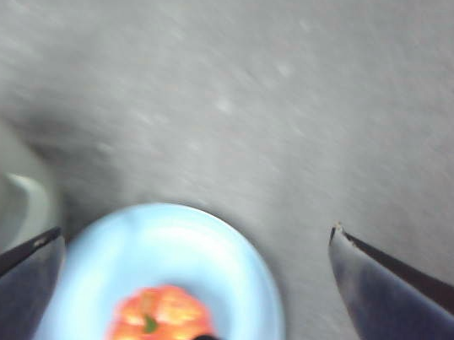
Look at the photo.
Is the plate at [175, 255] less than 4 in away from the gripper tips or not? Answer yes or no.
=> no
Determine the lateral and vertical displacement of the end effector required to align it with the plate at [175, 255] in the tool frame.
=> left by 0.8 in, then down by 5.3 in
